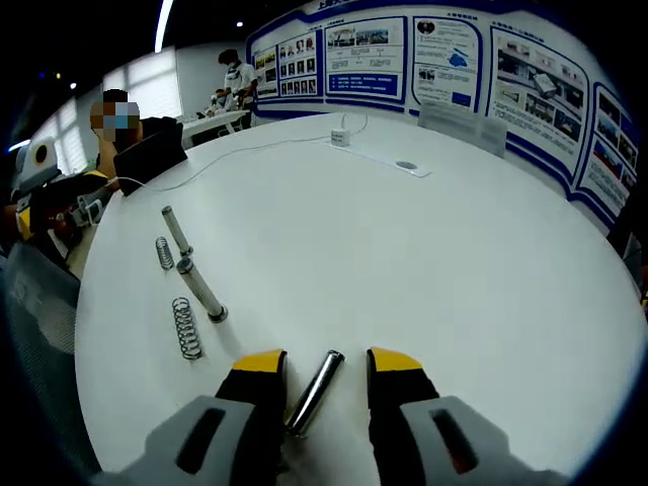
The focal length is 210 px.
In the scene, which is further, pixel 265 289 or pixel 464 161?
pixel 464 161

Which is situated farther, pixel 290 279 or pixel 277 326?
pixel 290 279

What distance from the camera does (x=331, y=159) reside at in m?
0.38

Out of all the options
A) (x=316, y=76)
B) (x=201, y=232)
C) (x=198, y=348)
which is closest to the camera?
(x=198, y=348)

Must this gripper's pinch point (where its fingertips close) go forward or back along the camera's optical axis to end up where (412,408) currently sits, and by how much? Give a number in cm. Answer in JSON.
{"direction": "back", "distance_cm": 7.3}

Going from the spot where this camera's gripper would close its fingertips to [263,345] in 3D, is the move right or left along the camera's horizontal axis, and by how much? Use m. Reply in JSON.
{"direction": "left", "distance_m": 0.048}

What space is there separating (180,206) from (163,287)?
174 mm

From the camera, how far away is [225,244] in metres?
0.21

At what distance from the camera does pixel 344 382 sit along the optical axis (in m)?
0.11

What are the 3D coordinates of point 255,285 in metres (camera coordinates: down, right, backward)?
(0.029, -0.060, -0.169)

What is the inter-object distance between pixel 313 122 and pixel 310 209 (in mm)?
663

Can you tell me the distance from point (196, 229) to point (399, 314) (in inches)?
9.53

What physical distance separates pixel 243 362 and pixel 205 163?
0.50 m

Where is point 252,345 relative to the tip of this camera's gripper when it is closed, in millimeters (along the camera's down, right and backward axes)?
(4, -56, -5)

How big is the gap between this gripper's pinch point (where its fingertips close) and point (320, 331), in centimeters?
1.8

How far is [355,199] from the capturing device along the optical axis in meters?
0.27

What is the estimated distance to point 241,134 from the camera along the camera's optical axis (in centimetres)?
65.0

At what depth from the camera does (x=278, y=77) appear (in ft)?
8.84

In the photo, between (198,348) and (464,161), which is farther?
(464,161)

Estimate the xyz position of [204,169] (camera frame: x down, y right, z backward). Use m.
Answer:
(-0.179, -0.275, -0.391)

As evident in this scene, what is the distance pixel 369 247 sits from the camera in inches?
7.91

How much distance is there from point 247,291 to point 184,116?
4.67 meters

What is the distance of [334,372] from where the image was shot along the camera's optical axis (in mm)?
111

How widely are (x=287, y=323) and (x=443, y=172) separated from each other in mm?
395

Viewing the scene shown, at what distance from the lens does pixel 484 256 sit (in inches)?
7.43

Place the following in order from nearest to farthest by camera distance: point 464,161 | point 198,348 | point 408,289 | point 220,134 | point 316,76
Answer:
point 198,348, point 408,289, point 464,161, point 220,134, point 316,76

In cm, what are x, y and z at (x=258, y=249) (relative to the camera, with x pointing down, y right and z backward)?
(-0.1, -6.7, -20.0)
